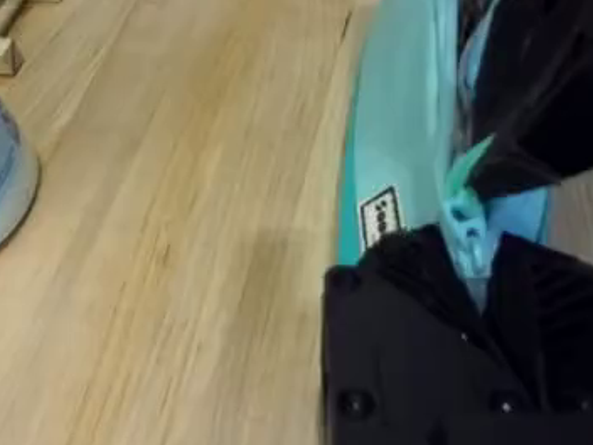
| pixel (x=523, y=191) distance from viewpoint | 18 centimeters. |
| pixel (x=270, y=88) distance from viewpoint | 34 centimeters. |
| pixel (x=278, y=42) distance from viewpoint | 36 centimeters. |
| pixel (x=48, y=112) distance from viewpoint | 34 centimeters. |
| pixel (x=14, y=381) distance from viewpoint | 26 centimeters. |
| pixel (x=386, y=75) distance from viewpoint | 23 centimeters. |
